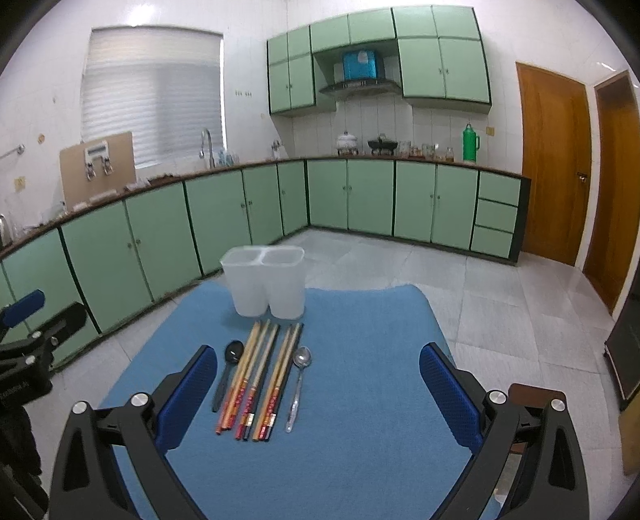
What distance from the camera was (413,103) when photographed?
196.8cm

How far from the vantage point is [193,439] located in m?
0.234

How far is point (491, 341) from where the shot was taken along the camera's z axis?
999 millimetres

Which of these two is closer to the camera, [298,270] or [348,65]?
[298,270]

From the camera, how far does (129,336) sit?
1120 mm

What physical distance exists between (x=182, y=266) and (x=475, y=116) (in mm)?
2923

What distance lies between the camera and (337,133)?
8.922ft

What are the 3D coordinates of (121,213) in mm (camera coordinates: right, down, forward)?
(-1140, -288, 1087)

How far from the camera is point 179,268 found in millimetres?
1510

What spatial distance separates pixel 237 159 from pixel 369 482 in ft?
8.646

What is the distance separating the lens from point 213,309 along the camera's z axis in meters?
0.522

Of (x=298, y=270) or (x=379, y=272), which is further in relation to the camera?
(x=379, y=272)

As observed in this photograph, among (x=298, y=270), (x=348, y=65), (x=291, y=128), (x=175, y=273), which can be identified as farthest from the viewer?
(x=291, y=128)

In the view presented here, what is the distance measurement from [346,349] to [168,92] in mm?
2395

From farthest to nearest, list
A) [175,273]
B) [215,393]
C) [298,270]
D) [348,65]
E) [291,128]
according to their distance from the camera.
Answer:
[291,128] → [348,65] → [175,273] → [298,270] → [215,393]

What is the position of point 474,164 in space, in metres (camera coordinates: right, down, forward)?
(1.285, -0.820, 1.689)

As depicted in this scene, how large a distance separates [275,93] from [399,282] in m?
2.501

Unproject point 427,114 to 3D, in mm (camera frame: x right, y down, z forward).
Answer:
(1111, -1530, 2106)

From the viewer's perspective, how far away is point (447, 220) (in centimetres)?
194.5

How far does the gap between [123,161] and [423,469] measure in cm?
192.5

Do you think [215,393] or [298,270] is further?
[298,270]

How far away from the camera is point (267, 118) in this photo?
2583mm

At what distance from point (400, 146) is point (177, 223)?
76.04 inches
